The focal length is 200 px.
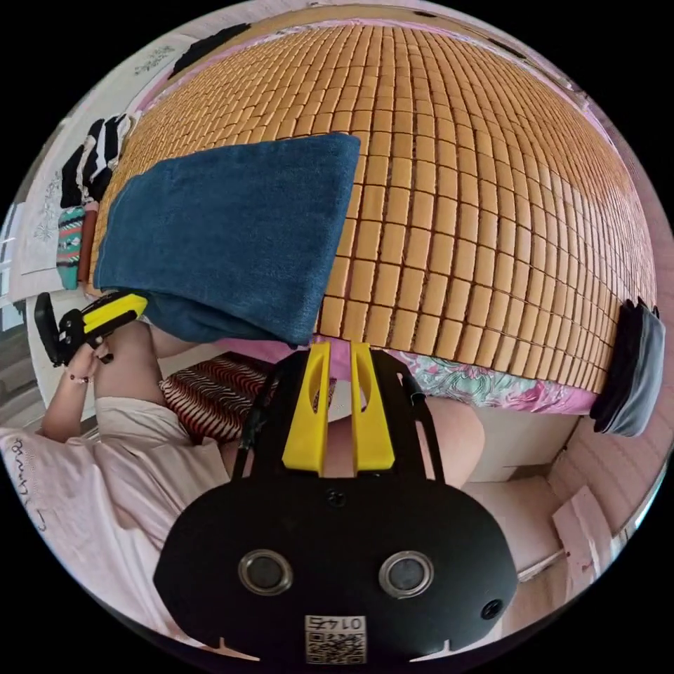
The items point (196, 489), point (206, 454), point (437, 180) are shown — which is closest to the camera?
point (437, 180)

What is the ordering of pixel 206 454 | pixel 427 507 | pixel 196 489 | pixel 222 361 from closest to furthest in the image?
pixel 427 507 < pixel 196 489 < pixel 206 454 < pixel 222 361

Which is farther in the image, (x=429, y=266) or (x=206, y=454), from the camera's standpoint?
(x=206, y=454)

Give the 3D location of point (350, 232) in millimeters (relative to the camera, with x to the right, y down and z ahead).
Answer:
(14, -110, 174)

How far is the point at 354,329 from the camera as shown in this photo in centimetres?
19.6

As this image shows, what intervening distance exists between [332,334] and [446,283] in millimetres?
126

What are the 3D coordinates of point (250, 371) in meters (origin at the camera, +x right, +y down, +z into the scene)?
(-0.210, 0.065, 0.458)

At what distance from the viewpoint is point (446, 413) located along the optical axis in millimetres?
198

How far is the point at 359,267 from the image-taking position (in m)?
0.18

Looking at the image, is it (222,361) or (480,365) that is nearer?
(480,365)

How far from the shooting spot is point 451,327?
178 millimetres

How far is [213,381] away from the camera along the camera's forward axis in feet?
1.26

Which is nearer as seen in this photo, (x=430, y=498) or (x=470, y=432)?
(x=430, y=498)

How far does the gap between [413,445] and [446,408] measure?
0.18 metres

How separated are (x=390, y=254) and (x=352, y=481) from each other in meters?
0.18

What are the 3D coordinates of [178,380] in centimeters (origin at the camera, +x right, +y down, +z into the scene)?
(-35.4, 8.1, 35.6)

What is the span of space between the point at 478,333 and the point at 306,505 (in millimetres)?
211

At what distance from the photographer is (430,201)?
0.494ft

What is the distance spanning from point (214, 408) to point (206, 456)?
0.11 metres

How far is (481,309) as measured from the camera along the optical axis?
0.17 m

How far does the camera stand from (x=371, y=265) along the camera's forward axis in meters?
0.18

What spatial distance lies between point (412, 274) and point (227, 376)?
430mm

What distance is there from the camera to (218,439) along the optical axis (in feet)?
0.93
